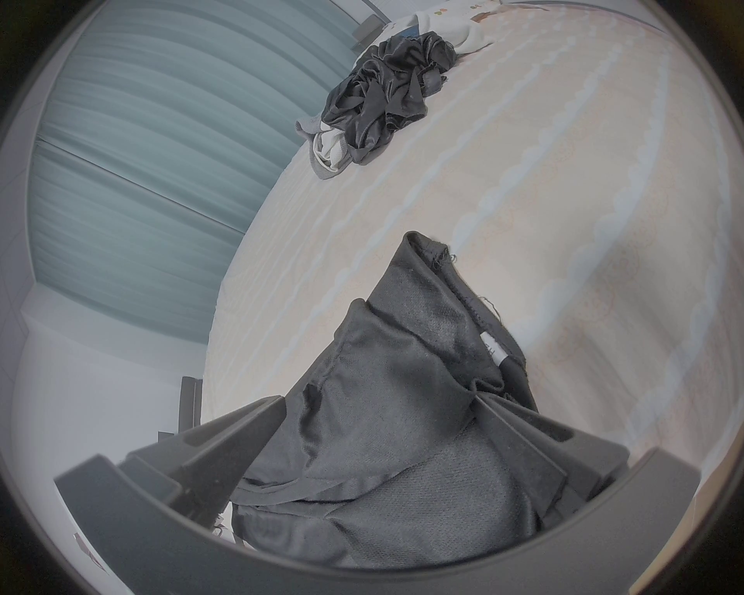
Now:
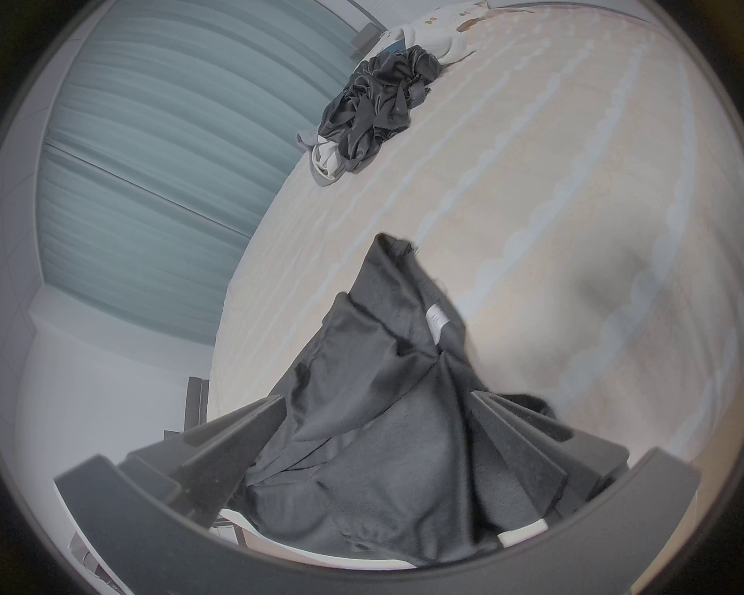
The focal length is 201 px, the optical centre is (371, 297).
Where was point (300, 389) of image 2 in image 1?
[311, 415]
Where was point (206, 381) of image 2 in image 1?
[199, 381]
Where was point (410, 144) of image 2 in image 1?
[431, 134]
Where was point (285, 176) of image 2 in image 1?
[281, 169]
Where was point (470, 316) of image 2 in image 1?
[532, 347]
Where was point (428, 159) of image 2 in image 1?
[457, 150]
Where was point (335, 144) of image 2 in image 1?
[340, 132]
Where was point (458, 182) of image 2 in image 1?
[501, 179]
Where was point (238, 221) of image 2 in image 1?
[233, 217]
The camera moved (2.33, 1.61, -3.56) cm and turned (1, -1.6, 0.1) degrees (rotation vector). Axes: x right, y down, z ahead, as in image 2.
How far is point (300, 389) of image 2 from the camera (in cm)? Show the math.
Same point in image 1: (311, 415)
Lens distortion: too large to triangulate
Depth: about 20.3 cm
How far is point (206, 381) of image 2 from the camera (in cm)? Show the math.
Same point in image 1: (199, 381)
Lens distortion: too large to triangulate
Depth: about 180.2 cm
